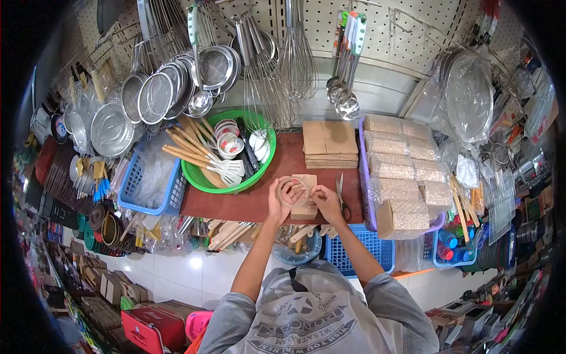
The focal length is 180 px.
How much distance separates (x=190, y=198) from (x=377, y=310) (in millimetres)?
714

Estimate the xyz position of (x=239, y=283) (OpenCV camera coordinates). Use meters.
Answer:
(-0.123, 0.254, 0.374)

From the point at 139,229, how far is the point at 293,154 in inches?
42.86

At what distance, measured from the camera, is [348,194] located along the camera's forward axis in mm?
654

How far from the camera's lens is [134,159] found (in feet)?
1.926

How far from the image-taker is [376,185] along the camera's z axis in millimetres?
470

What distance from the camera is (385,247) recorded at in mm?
958

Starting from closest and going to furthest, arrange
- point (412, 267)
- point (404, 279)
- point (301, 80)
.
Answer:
point (301, 80) < point (412, 267) < point (404, 279)

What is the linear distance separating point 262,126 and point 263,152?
0.099 metres

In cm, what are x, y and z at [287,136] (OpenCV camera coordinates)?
(-1.2, -18.6, 78.6)

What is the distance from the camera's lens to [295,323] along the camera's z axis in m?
0.232

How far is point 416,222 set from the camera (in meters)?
0.366

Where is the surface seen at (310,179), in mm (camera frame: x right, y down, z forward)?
(66, 4, 583)

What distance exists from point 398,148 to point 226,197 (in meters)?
0.637

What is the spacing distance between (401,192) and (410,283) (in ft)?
4.255

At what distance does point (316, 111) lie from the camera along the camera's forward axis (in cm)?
71.6

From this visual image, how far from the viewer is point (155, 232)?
82.4 centimetres

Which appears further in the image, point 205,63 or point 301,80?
point 301,80

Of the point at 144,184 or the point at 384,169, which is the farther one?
the point at 144,184

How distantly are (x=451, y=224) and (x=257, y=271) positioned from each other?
2.797 ft

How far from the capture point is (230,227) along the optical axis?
94.6 centimetres

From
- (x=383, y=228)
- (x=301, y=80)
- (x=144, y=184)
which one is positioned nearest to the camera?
(x=383, y=228)

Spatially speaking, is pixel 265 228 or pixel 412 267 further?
pixel 412 267
